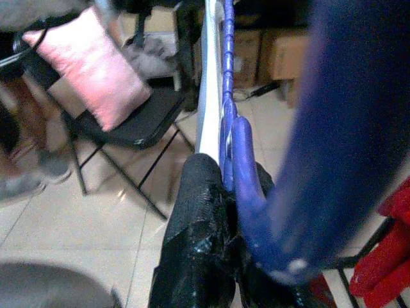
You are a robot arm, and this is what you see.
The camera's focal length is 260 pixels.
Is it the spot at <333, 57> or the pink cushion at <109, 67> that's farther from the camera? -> That's the pink cushion at <109, 67>.
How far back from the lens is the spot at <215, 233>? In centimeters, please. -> Close to 6.6 cm.
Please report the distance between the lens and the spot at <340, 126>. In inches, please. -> Estimated at 2.5 in.
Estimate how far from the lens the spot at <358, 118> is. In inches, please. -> Looks like 2.5 in.
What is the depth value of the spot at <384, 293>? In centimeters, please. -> Somewhere near 56.7 cm.
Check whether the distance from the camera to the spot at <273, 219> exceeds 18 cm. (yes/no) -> No
